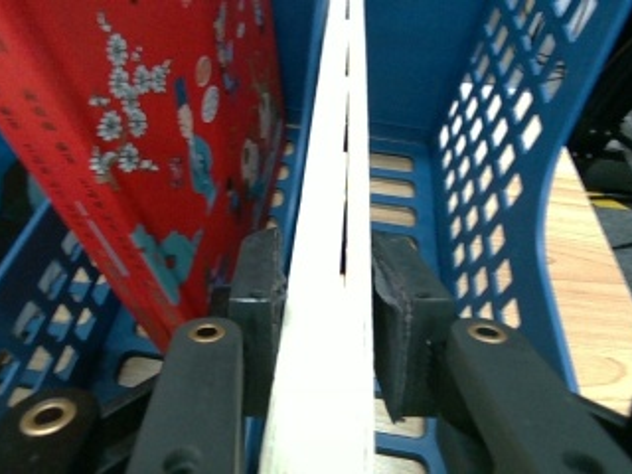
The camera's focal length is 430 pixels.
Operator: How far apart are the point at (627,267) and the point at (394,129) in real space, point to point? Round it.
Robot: About 1.01 metres.
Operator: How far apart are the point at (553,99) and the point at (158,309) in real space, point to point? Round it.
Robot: About 0.15 metres.
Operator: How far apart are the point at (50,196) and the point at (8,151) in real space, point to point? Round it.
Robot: About 0.09 metres.
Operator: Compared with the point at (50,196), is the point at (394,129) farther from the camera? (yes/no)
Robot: Yes.
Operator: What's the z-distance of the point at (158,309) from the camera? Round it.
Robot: About 0.14 metres.
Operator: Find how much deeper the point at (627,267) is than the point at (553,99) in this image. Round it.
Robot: About 0.90 metres.
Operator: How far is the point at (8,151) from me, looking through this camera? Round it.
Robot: About 0.17 metres.
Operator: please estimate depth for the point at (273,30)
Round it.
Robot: About 0.24 metres.
